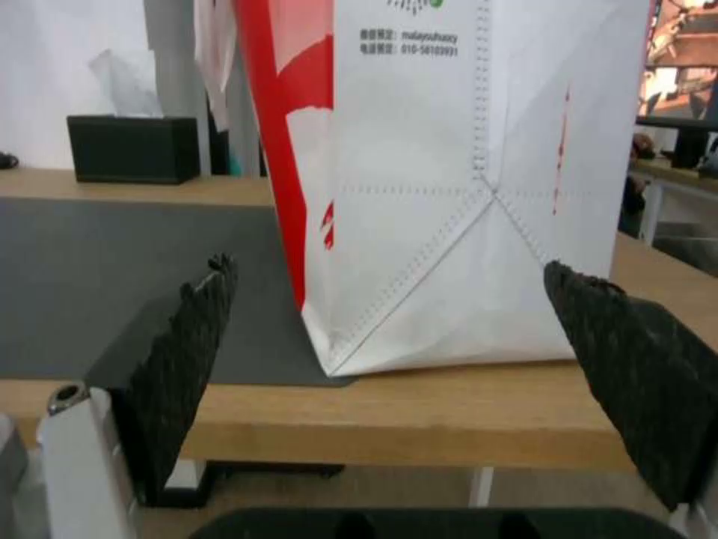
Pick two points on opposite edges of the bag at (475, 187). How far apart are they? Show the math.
Actual size ~ 22.2 cm
Opposite edges: (273, 187), (622, 187)
Size in the image = 622 - 273 = 349 px
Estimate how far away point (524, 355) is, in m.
0.24
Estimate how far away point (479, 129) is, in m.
0.21
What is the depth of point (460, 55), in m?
0.20
